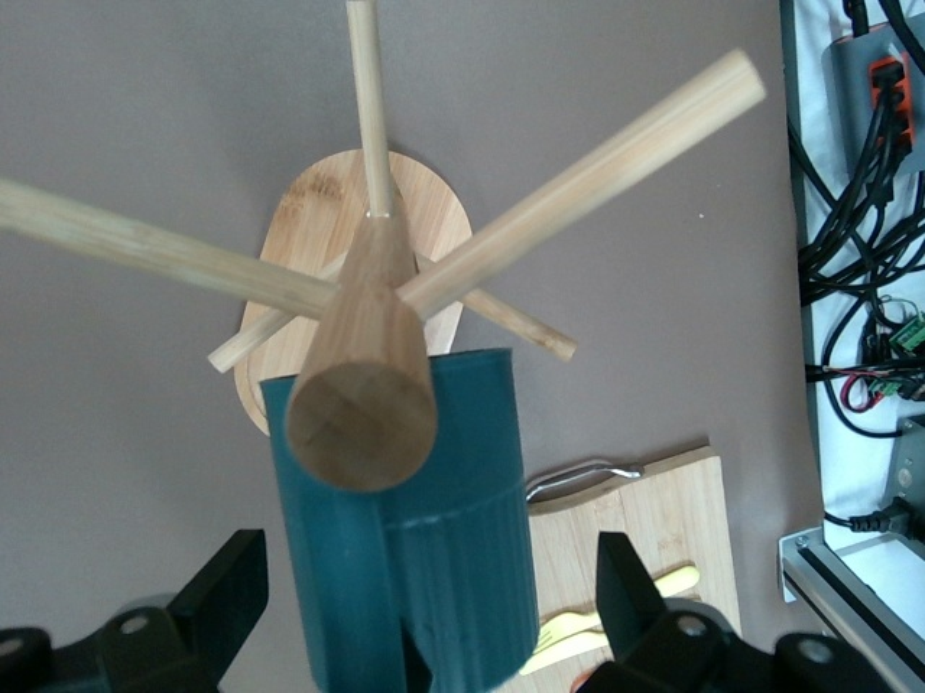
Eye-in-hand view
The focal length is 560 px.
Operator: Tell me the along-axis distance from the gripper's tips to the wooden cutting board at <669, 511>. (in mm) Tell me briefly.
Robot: About 282 mm, forward only.
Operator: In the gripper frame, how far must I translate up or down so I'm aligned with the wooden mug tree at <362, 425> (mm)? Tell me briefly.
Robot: Move 58 mm up.
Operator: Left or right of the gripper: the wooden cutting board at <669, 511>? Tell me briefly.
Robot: Looks like right.
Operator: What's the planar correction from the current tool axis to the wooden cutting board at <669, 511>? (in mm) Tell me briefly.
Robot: You'd move 175 mm to the right and 92 mm down.
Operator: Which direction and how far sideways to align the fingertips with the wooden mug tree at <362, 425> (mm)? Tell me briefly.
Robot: It's 6 mm to the left.
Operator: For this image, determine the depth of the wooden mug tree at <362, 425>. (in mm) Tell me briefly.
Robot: 85 mm.
